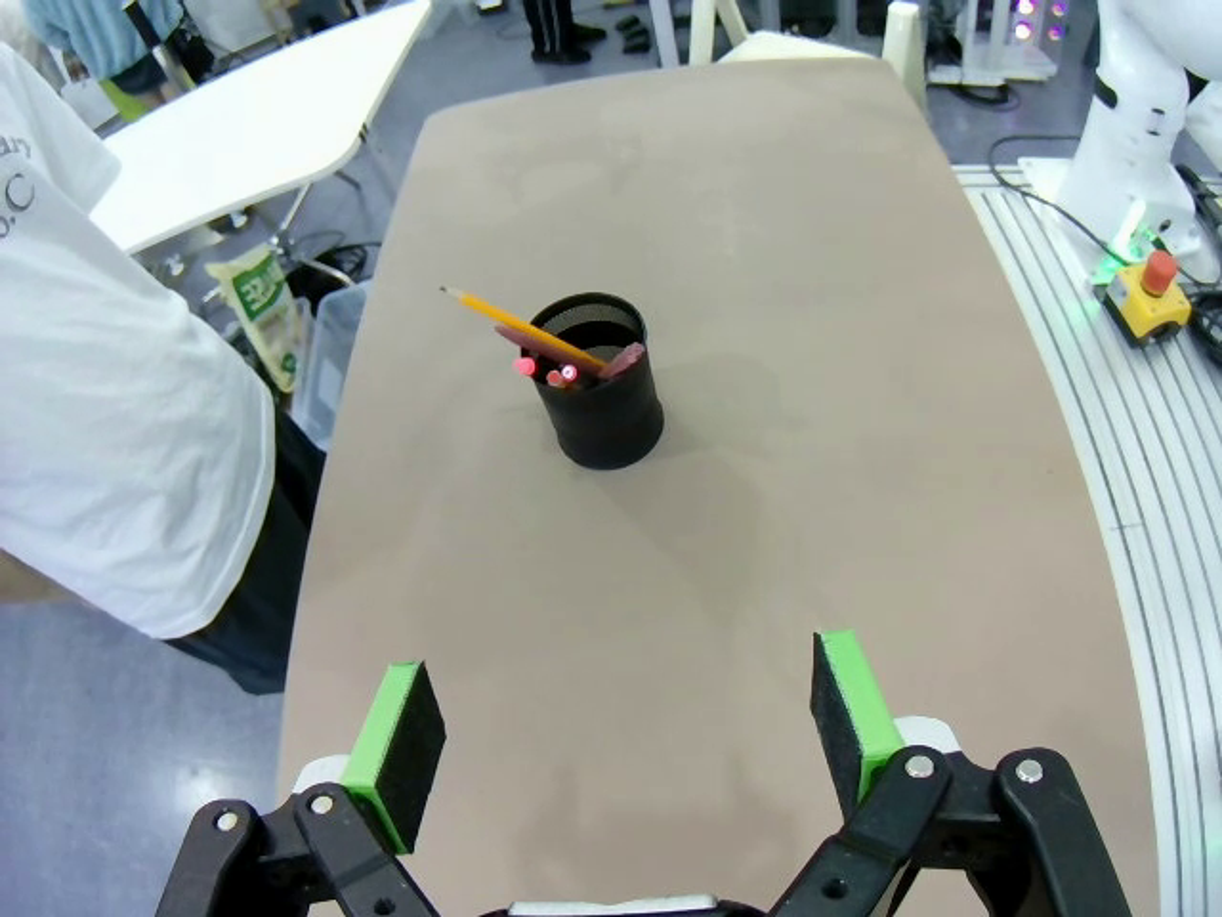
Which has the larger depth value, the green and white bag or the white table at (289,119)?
green and white bag

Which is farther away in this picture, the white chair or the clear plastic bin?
clear plastic bin

